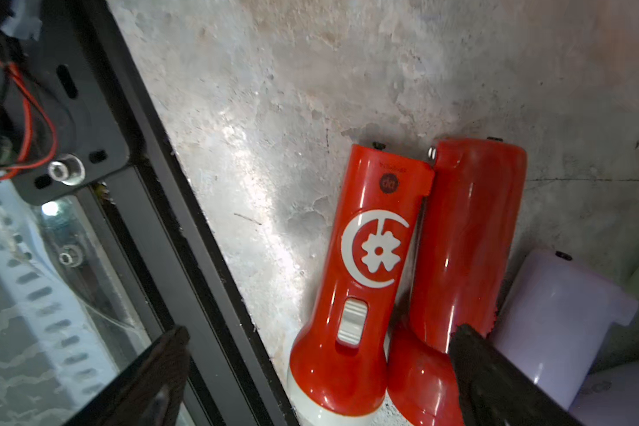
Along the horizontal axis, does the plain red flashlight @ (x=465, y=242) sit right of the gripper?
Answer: Yes.
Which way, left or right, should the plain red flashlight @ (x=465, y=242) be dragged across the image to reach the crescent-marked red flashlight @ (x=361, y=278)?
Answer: Left.
